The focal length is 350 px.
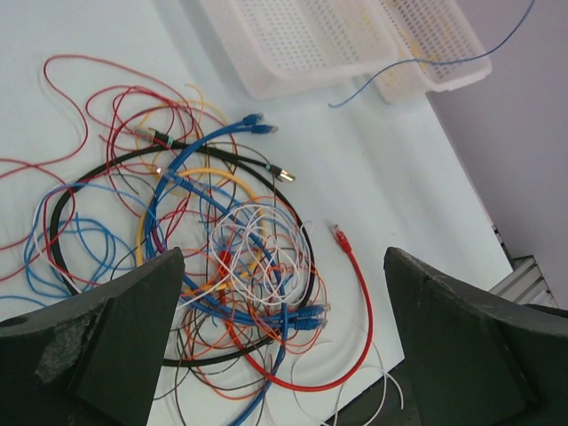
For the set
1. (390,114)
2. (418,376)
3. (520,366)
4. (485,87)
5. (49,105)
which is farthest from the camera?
(485,87)

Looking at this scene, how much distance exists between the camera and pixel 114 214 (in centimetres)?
36.2

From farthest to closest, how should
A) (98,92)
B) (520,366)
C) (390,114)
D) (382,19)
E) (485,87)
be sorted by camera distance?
1. (485,87)
2. (390,114)
3. (382,19)
4. (98,92)
5. (520,366)

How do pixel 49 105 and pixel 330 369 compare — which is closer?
pixel 49 105

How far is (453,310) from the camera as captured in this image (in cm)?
8.9

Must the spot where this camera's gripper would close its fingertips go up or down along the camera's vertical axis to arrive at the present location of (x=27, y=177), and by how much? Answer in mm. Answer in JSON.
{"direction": "up", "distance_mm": 54}

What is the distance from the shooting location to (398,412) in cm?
44.7

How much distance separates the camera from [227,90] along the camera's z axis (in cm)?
48.2

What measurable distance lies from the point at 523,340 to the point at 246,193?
1.305 feet

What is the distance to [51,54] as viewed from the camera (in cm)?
38.3

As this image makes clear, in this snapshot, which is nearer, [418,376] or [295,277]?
[418,376]

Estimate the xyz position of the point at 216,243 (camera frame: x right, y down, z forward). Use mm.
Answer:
(-82, 32, 399)

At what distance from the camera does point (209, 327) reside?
1.220 ft

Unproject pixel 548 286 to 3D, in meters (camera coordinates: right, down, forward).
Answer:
(0.546, 0.147, 0.715)

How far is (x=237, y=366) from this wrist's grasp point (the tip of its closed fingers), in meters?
0.271

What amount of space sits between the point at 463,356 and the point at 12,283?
363 millimetres

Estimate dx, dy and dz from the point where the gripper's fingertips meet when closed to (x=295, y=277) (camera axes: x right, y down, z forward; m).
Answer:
(0.012, 0.060, 0.290)

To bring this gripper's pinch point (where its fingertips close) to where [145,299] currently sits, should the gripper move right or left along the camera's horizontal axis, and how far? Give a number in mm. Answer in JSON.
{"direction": "left", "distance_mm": 43}

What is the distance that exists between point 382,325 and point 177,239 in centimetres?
30.1

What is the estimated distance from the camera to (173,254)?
0.451ft

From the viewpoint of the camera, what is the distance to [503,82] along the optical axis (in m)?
0.680

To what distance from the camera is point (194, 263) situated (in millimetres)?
383

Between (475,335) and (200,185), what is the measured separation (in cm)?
37.3

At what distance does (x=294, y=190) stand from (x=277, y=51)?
0.773ft

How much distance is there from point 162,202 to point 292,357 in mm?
233

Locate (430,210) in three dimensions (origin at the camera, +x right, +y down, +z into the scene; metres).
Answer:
(0.255, -0.009, 0.612)

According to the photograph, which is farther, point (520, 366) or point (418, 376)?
point (418, 376)
